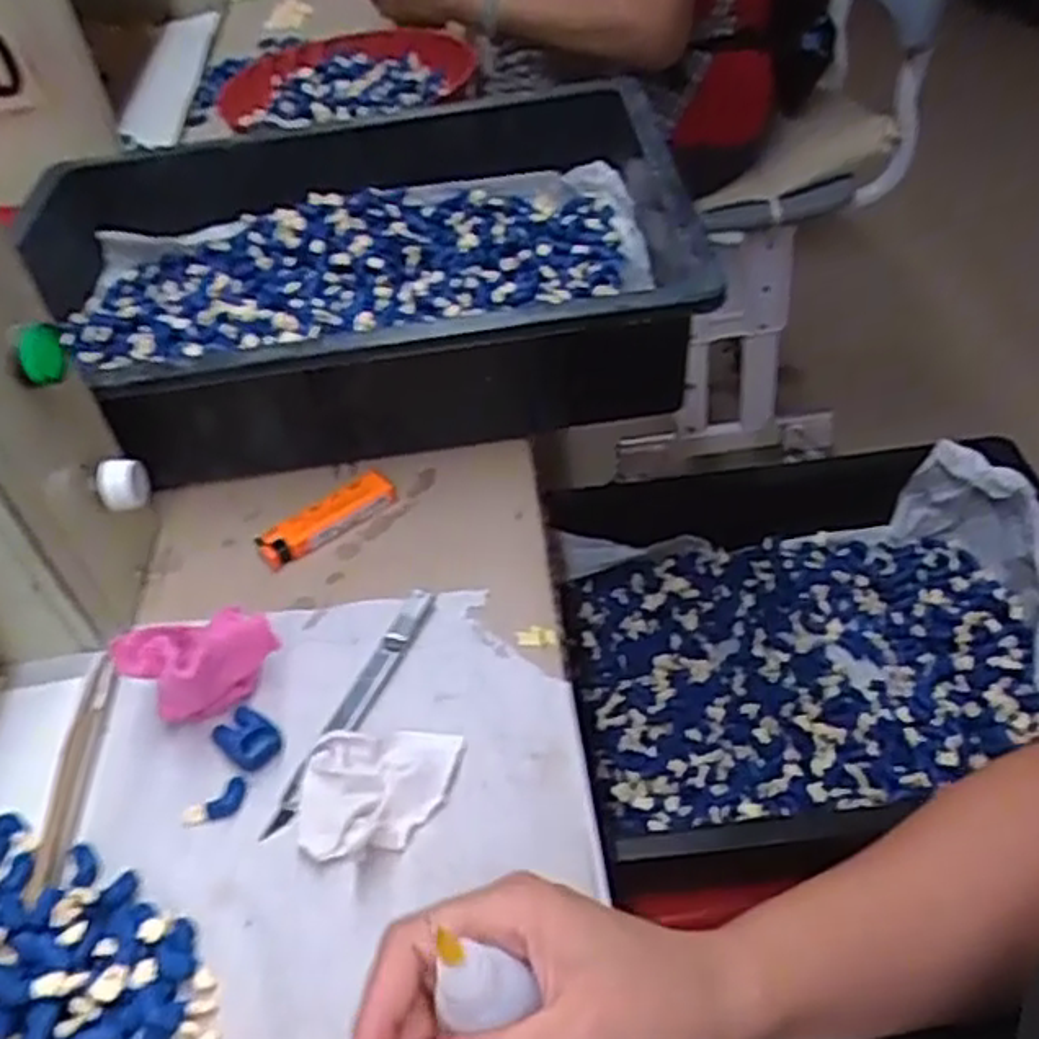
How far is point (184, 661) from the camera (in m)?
0.443
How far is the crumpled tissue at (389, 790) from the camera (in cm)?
42.0
